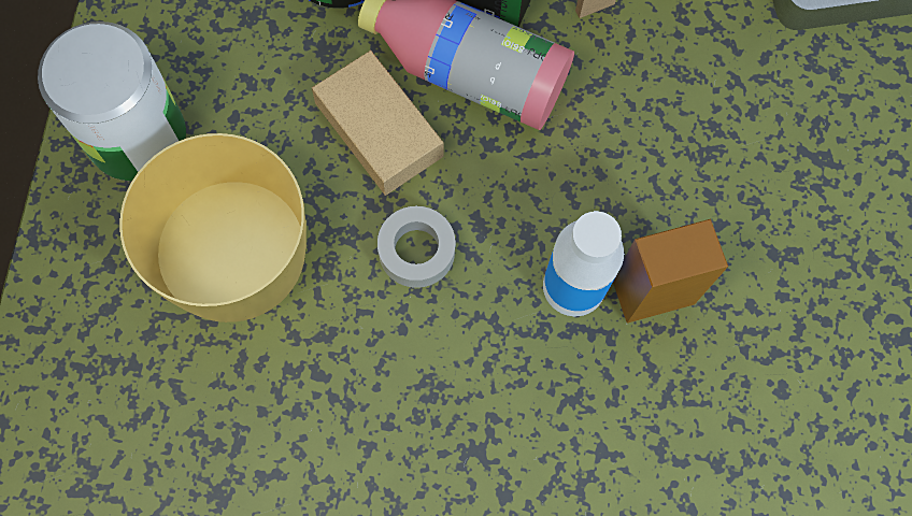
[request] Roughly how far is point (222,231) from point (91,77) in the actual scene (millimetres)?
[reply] 144
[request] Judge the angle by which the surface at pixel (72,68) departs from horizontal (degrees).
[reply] 0
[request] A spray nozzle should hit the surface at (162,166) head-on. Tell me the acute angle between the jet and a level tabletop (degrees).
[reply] 4
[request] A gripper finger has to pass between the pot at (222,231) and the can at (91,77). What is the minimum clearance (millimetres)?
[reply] 20
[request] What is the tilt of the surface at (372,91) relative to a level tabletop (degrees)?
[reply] 0
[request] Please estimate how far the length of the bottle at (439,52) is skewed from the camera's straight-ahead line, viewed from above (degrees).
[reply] 68
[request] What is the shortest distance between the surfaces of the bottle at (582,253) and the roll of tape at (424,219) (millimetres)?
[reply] 66
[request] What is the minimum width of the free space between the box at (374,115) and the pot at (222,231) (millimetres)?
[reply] 57
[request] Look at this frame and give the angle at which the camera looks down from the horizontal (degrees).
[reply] 73
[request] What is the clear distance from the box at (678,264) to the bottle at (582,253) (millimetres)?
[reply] 5
